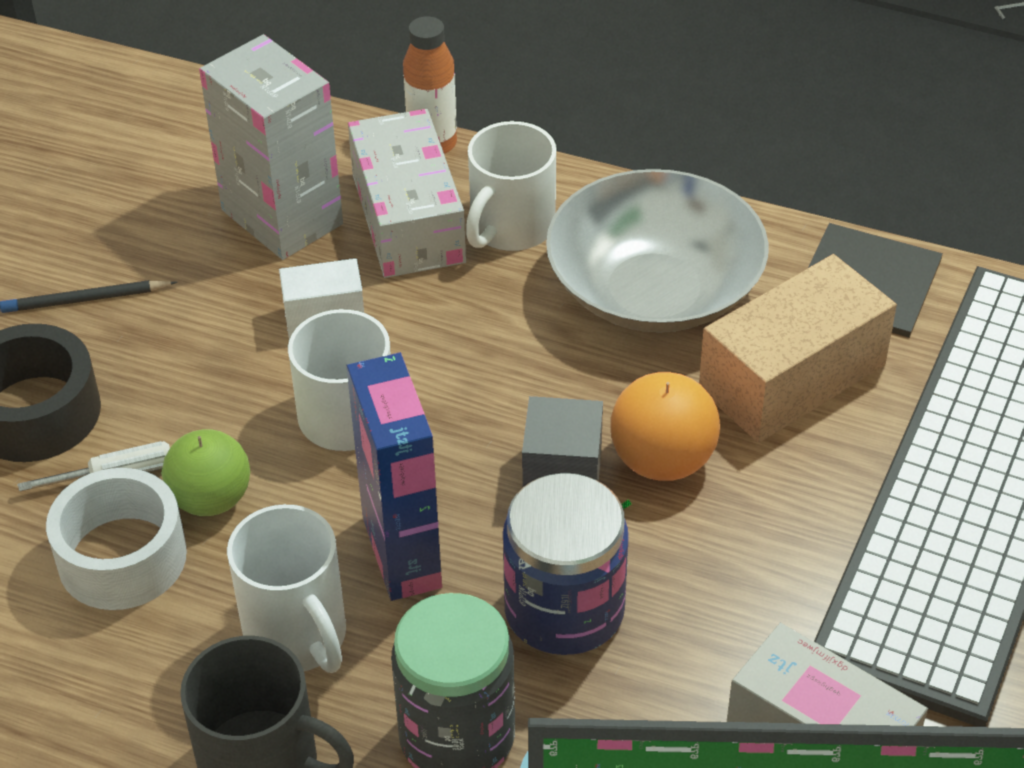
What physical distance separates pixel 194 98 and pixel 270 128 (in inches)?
10.98

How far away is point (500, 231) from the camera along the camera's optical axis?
168.1 cm

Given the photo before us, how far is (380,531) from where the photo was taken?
1.405 meters

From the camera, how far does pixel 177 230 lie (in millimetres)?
1717

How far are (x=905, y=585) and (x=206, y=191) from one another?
0.714 m

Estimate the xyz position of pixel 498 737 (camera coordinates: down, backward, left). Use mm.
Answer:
(236, -1318, 9)

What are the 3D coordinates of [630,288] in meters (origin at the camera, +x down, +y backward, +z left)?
(-0.080, -1.657, -0.099)

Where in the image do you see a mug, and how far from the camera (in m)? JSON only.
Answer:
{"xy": [511, 200], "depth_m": 1.653}

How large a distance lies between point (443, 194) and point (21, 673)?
1.732 ft

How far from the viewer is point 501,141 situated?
169.6 centimetres

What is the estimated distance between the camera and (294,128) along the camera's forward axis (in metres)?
1.606

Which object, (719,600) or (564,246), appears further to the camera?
(564,246)

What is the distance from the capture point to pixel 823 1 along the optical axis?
293.4 centimetres

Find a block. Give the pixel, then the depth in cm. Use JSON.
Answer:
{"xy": [562, 438], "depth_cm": 147.5}

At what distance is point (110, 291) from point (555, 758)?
0.694 m

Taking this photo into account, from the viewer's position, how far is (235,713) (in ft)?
4.503

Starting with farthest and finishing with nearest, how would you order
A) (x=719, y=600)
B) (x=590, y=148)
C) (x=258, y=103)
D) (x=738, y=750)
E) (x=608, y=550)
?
1. (x=590, y=148)
2. (x=258, y=103)
3. (x=719, y=600)
4. (x=608, y=550)
5. (x=738, y=750)

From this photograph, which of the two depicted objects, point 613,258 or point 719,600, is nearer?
point 719,600

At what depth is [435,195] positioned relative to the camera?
65.06 inches
